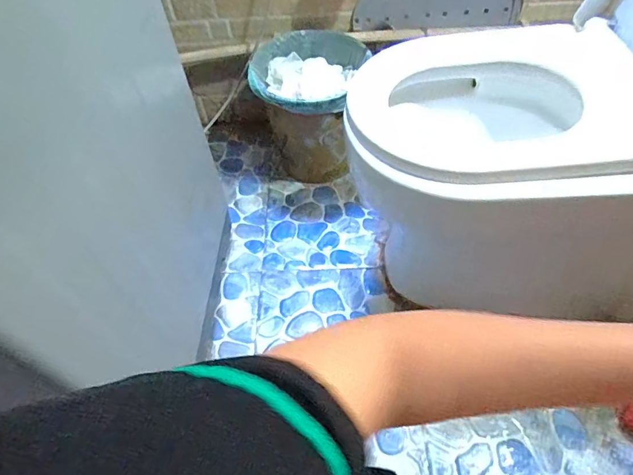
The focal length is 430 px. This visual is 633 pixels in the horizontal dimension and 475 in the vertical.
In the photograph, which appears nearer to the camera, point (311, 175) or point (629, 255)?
point (629, 255)

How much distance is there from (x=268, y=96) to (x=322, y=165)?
215 mm

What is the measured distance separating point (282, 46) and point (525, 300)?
2.456 ft

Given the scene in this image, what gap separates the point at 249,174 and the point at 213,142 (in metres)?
0.164

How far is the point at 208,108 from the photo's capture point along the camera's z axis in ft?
3.917

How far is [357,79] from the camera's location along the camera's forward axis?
679mm

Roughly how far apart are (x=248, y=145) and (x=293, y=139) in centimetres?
25.1

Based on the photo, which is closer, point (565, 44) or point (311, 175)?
point (565, 44)

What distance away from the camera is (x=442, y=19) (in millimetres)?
999

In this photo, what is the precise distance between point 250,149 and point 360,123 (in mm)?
572

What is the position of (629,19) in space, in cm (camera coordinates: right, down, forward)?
(46.9, -32.7, 63.2)

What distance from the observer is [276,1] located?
3.139 feet

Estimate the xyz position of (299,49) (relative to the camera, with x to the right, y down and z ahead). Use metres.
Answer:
(-0.041, -0.438, 0.996)

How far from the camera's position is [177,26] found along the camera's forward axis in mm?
1021

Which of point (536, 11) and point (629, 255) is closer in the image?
point (629, 255)

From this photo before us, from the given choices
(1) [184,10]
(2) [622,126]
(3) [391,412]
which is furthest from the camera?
(1) [184,10]

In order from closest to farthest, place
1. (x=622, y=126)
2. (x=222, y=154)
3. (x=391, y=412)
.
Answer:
(x=391, y=412) → (x=622, y=126) → (x=222, y=154)

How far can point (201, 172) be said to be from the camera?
752 mm

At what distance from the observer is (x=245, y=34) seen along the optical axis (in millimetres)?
1030

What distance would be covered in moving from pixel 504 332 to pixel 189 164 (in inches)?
22.14

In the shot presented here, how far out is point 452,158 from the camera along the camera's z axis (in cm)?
65.7

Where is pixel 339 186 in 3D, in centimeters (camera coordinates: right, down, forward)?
(5.7, -12.9, 107.1)

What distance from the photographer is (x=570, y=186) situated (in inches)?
21.23
